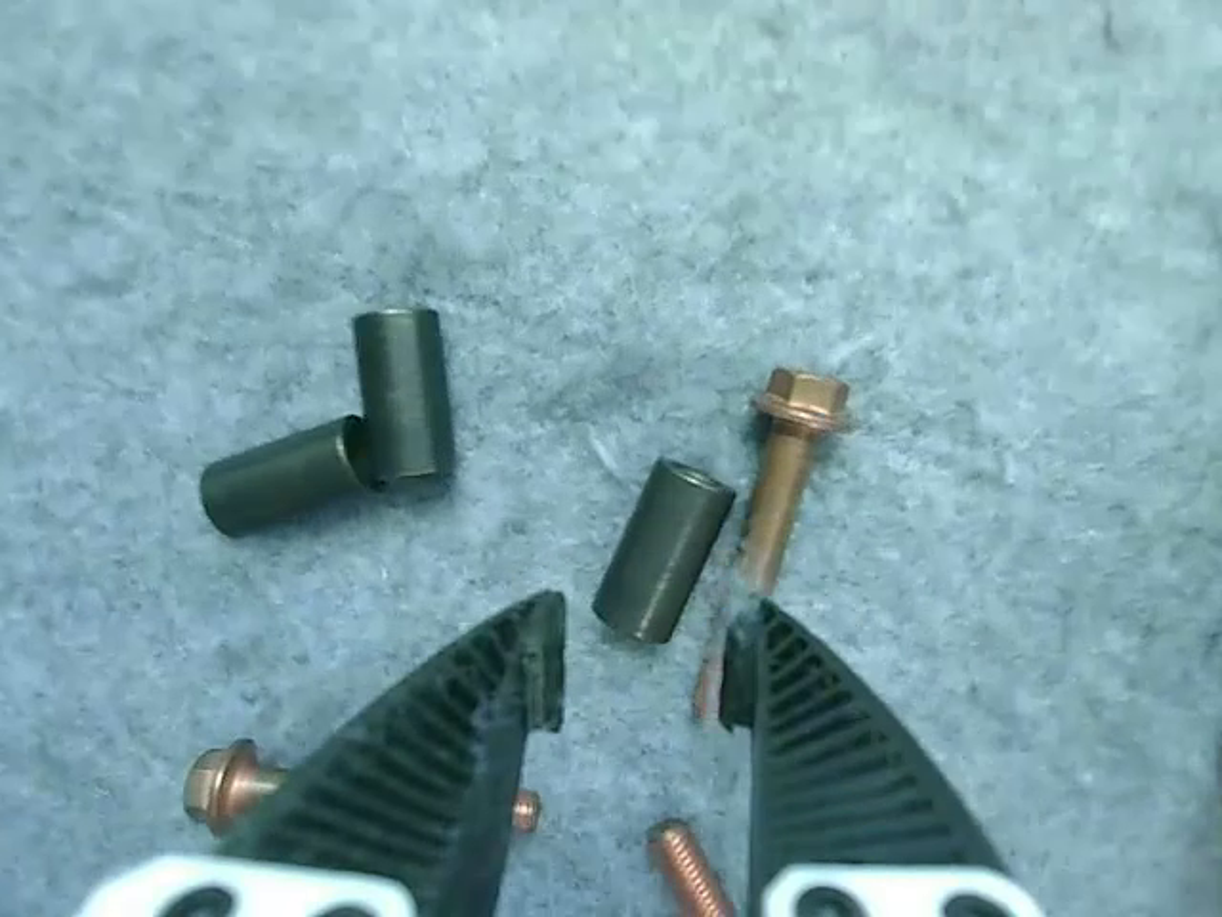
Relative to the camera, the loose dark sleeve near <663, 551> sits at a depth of 0.168 m.
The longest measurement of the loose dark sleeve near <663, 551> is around 0.036 m.
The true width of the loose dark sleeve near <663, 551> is 0.017 m.
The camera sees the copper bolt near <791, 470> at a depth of 0.168 m.
